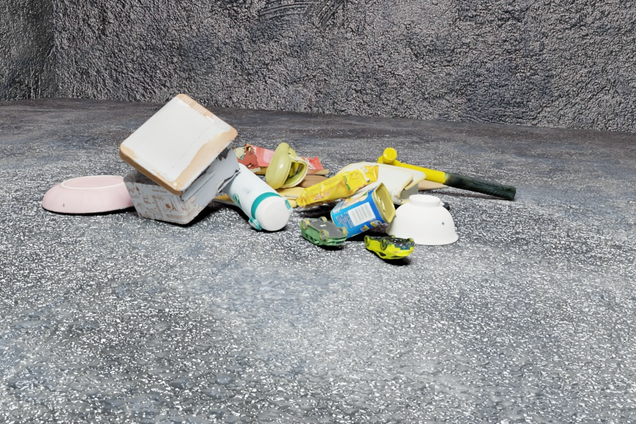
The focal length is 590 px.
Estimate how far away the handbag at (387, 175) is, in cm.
116.8
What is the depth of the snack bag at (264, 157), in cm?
146.2
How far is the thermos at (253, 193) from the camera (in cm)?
105.5
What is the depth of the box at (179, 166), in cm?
101.0
